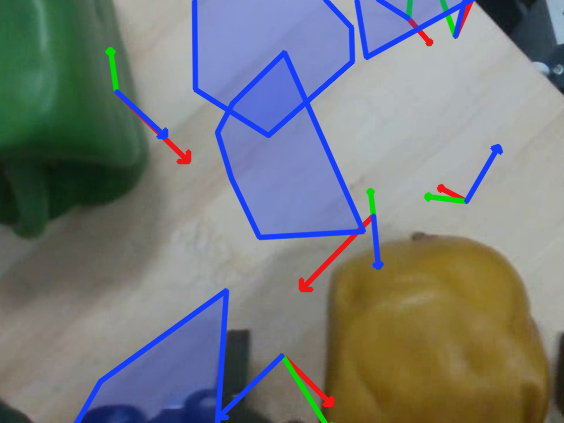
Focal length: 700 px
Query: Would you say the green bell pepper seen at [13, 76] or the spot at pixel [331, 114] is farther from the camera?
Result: the spot at pixel [331, 114]
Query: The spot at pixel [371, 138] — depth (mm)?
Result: 217 millimeters
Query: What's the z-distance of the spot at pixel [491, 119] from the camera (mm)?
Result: 216 millimeters
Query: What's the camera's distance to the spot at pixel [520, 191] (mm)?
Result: 213 millimeters
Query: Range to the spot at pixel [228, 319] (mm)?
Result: 212 millimeters
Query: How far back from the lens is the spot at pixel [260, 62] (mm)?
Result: 221 millimeters
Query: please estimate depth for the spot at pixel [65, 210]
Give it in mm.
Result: 200 millimeters
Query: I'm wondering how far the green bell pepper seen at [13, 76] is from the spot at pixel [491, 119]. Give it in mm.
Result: 136 millimeters
